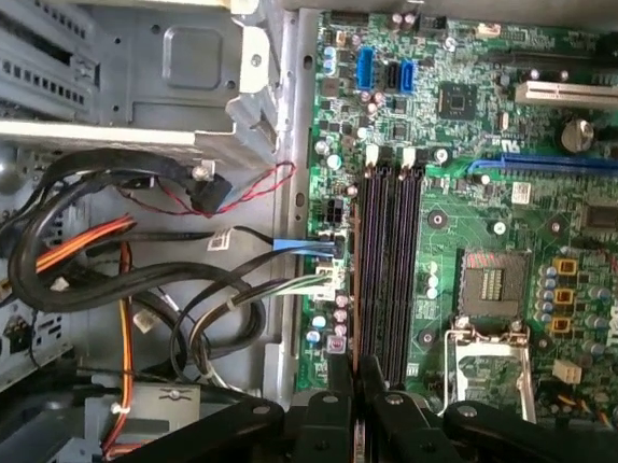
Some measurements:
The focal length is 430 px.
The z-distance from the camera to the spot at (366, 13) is twenty-five centimetres.
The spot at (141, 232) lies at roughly twenty-seven centimetres from the camera.
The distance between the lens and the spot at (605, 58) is twenty-five centimetres.
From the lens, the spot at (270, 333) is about twenty-seven centimetres away.
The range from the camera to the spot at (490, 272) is twenty-six centimetres.
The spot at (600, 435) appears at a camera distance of twenty-seven centimetres.
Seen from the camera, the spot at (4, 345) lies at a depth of twenty-two centimetres.
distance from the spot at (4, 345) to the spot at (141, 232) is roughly nine centimetres
